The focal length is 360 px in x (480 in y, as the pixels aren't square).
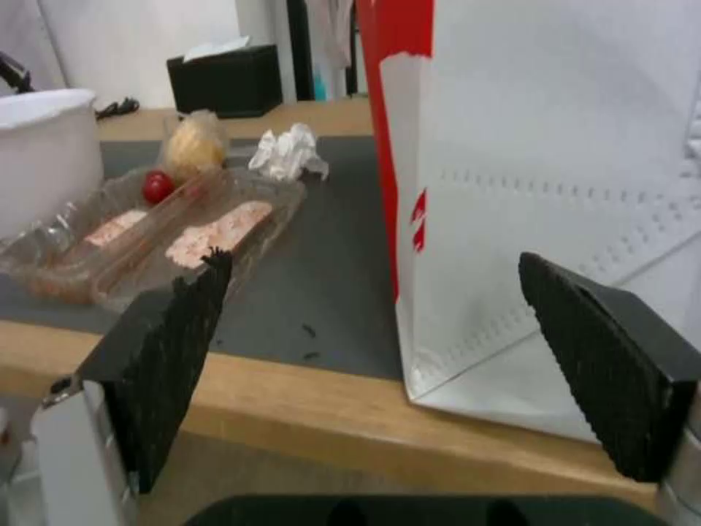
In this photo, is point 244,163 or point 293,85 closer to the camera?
point 244,163

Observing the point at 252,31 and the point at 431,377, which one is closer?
the point at 431,377

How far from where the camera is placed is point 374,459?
189 mm

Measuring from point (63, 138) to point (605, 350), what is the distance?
1.724ft

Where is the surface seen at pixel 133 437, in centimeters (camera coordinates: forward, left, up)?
(7.5, 4.6, -2.8)

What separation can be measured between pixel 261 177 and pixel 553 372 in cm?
34.8

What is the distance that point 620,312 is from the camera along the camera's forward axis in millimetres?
86

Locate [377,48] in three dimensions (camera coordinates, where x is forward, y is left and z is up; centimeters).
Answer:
(17.0, -1.2, 7.7)

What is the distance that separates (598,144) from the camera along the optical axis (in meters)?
0.124

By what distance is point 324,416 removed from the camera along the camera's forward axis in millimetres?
197

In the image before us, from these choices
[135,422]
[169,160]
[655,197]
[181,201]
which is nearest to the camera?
[135,422]

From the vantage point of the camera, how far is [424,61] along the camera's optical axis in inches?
5.70

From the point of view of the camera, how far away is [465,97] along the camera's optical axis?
141 mm

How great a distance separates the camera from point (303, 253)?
1.064 ft

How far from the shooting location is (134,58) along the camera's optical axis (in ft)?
3.132

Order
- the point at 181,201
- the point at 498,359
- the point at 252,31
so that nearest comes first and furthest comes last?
the point at 498,359 → the point at 181,201 → the point at 252,31

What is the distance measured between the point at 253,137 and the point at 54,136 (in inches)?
11.58

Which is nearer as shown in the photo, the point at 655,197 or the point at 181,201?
the point at 655,197

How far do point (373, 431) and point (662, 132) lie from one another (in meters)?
0.151

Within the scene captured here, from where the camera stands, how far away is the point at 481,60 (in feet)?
0.441

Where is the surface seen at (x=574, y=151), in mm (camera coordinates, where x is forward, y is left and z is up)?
(128, -80, 30)

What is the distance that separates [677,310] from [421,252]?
0.094 metres

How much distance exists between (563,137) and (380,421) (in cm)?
13.1
